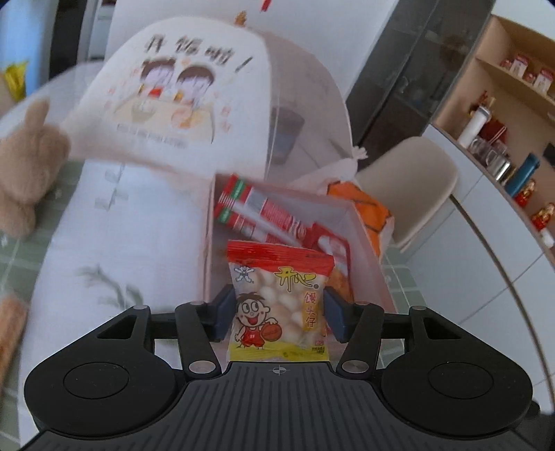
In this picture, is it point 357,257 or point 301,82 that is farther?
point 301,82

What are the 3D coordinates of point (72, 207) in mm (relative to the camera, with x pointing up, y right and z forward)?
(28, -261, 252)

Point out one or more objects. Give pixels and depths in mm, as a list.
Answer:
- cartoon-boy snack bag (277,305): 136 mm

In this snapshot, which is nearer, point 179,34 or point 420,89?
point 179,34

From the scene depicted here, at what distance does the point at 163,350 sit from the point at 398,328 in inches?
7.90

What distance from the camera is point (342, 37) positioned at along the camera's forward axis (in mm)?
1400

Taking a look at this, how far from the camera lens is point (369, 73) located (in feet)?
4.855

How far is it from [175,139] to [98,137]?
0.130m

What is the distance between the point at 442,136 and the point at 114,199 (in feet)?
4.176

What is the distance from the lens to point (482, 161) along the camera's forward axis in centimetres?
83.1

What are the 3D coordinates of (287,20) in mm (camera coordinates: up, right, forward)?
(1353, 59, 1280)

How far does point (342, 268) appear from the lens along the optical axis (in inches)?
11.40

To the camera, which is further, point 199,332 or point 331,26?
point 331,26

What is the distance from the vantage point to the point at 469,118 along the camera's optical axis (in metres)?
0.935

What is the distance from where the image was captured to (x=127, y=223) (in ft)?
0.901

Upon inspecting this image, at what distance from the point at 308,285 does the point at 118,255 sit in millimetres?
216

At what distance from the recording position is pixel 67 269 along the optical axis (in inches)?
7.98

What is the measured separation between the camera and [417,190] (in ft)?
3.298
